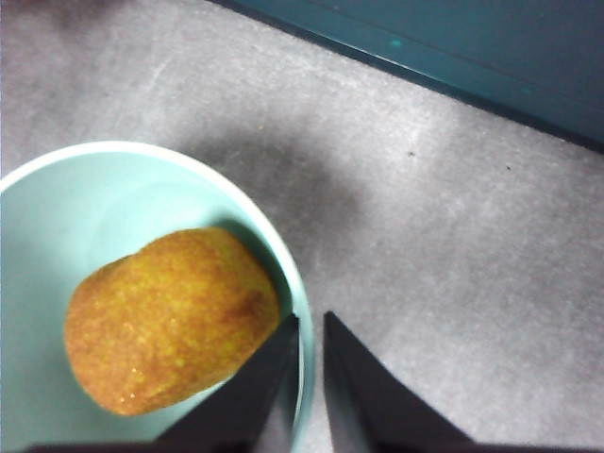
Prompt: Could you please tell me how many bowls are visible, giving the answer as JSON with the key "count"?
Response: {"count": 1}

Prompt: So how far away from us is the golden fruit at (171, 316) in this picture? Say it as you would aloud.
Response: Twelve centimetres.

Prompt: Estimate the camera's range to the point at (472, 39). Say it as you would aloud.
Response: Fifteen centimetres.

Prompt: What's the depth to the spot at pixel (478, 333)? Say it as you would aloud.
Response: Fifteen centimetres.

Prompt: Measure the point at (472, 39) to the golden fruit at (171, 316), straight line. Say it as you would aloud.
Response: Fourteen centimetres.

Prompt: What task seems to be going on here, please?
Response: Picking or placing a food-like item

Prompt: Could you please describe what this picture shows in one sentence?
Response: A golden-brown, lumpy item that looks like food sits in a pale teal bowl on a mottled grey surface, with a dark teal object along the top right edge.

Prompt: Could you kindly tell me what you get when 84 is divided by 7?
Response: It is 12

